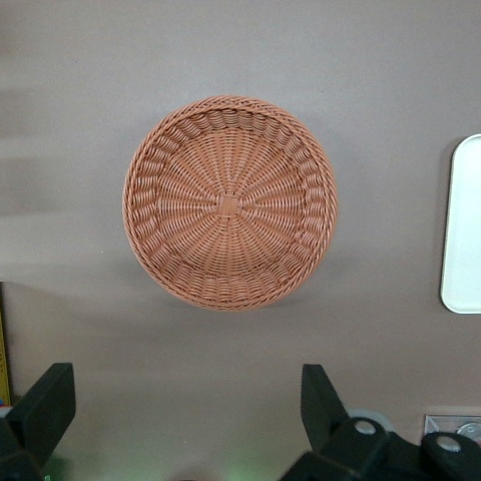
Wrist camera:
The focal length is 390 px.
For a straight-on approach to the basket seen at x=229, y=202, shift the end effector 2.9 cm right and 4.6 cm up.
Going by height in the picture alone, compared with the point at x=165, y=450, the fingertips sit higher.
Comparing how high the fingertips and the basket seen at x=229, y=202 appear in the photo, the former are lower.
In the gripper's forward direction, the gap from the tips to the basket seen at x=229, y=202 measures 42.2 cm.
